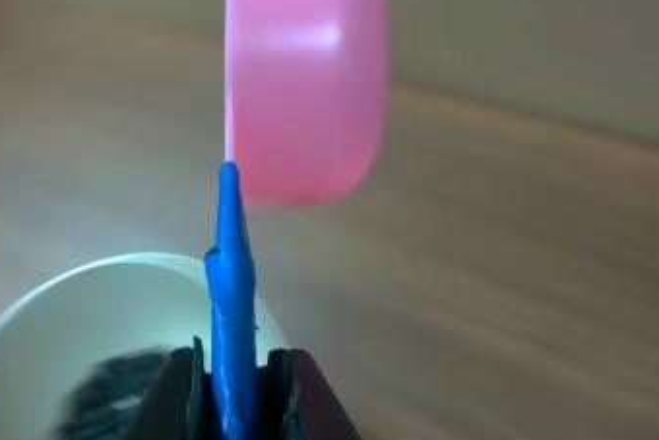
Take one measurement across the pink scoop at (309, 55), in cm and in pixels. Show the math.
Actual span ~ 3.4 cm
Edges: (224, 53), (385, 57)
Apparent span = sqrt((385 - 224)**2 + (57 - 53)**2) = 161 px
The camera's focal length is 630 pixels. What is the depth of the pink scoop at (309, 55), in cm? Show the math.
Distance from the camera = focal length * actual span / apparent span = 630 * 3.4 / 161 = 13.3 cm
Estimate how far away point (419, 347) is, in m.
0.364
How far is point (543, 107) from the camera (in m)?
0.448
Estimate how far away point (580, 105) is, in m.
0.429
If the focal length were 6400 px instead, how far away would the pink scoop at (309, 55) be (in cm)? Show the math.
Distance from the camera = focal length * actual span / apparent span = 6400 * 3.4 / 161 = 135.2 cm
